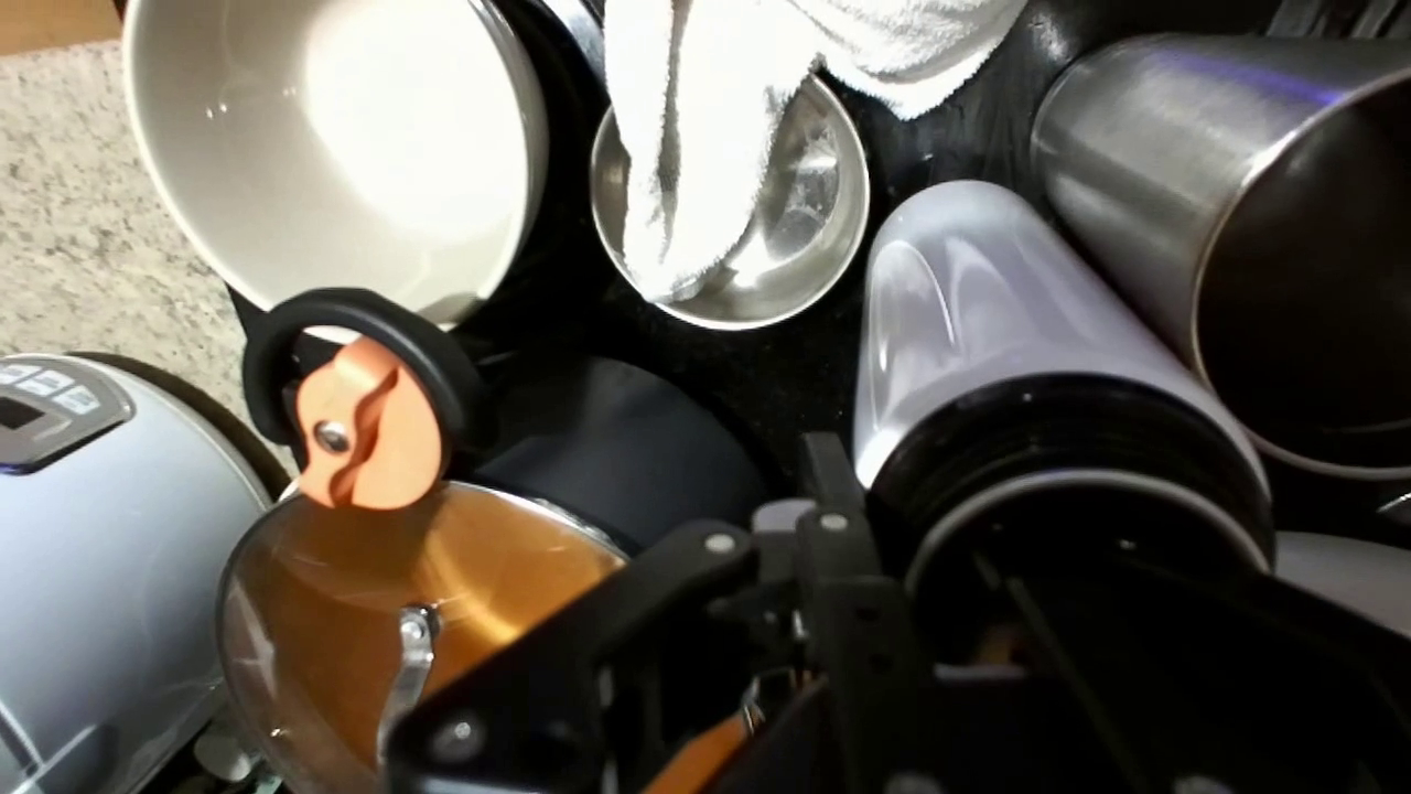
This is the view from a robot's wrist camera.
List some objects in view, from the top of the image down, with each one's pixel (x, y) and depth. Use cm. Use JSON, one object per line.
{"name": "white towel", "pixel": [700, 90], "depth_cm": 27.7}
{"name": "white ceramic bowl", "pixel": [396, 149], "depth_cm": 36.0}
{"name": "stainless steel bowl", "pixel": [808, 223], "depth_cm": 32.4}
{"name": "white rice cooker", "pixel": [124, 508], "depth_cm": 44.5}
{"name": "glass pot lid", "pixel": [333, 624], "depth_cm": 38.7}

